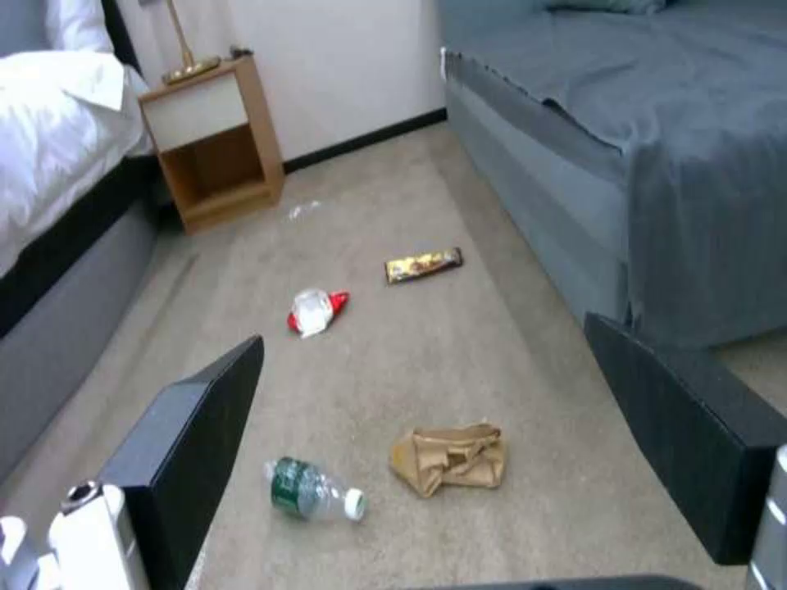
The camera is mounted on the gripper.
What does the paper at (448, 456) measure lengthwise?
(1) 18 cm
(2) 9 cm
(3) 78 cm
(4) 37 cm
-> (1)
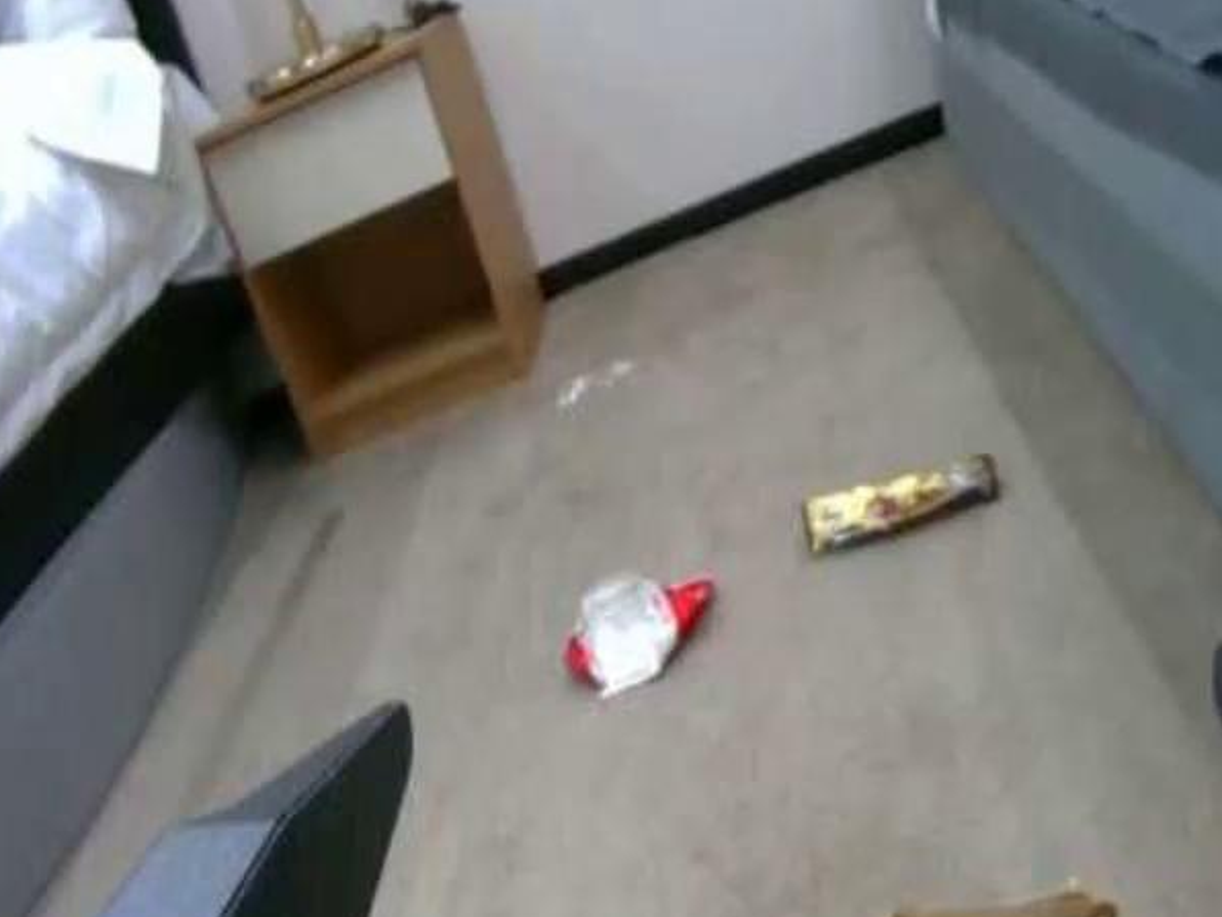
What does the red-and-white wrapper at (634, 628) measure lengthwise?
(1) 7 cm
(2) 22 cm
(3) 41 cm
(4) 12 cm
-> (4)
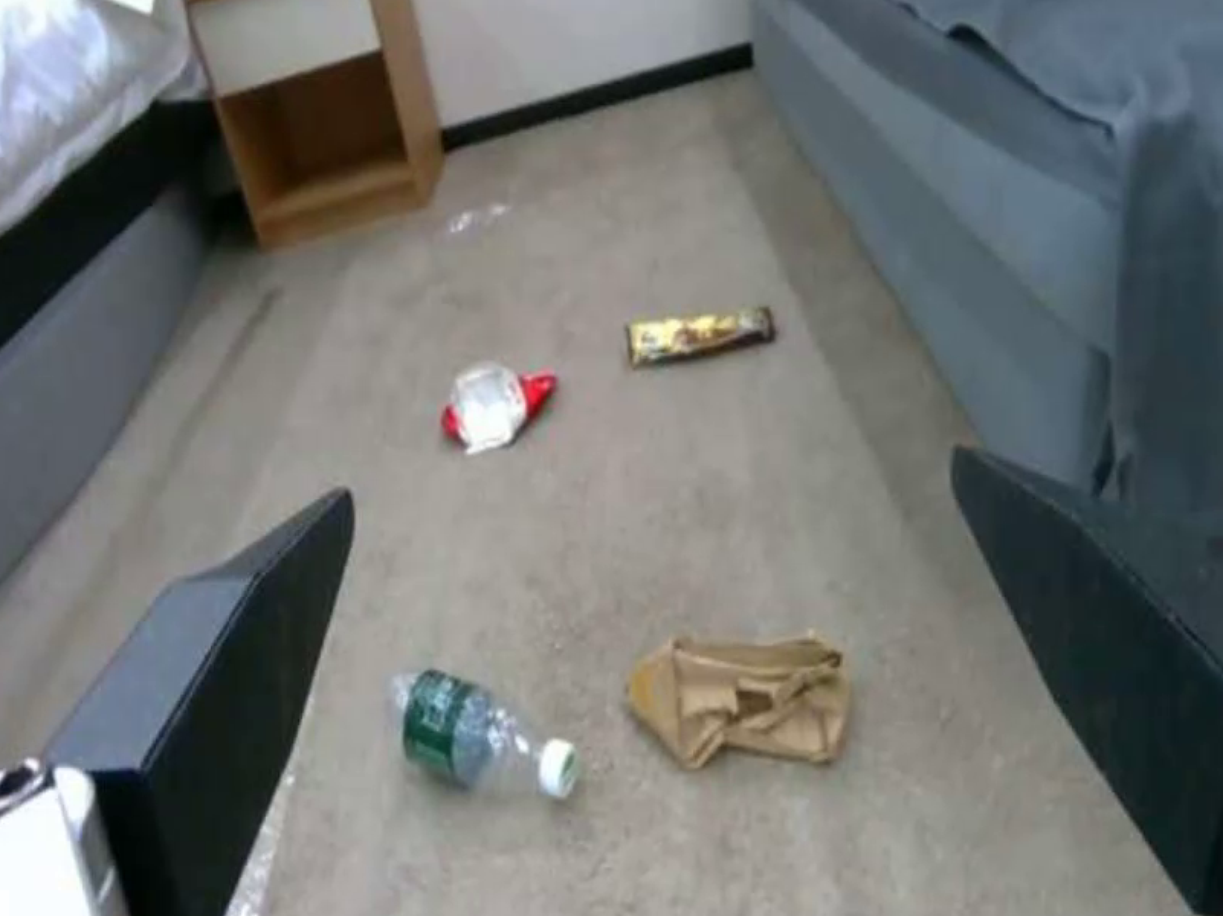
What does the crumpled brown paper at (741, 695) measure lengthwise?
(1) 67 cm
(2) 35 cm
(3) 18 cm
-> (3)
